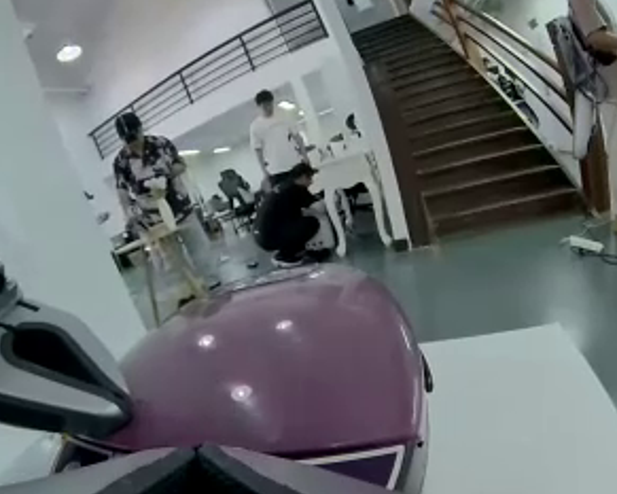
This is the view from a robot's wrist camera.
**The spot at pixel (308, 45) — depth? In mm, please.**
5619

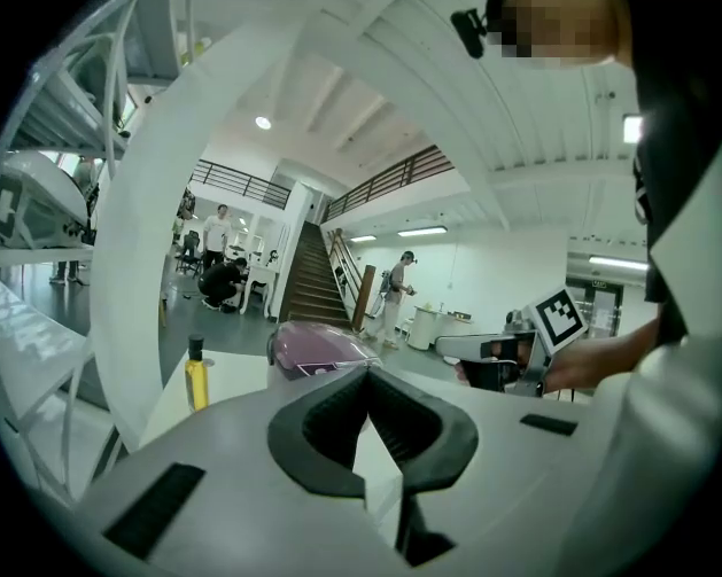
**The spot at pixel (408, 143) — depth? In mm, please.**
4839

